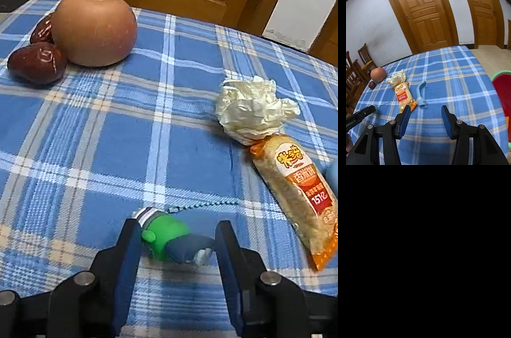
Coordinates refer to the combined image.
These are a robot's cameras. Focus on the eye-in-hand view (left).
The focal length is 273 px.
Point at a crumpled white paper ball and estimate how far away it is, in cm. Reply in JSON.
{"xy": [253, 107], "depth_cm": 17.1}
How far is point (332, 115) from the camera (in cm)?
27.8
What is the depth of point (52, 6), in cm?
28.9
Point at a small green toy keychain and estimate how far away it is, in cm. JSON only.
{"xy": [173, 242], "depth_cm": 11.4}
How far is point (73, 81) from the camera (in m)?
0.205
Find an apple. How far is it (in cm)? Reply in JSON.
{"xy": [94, 29], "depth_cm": 18.6}
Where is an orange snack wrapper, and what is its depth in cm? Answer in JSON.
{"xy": [301, 199], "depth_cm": 16.5}
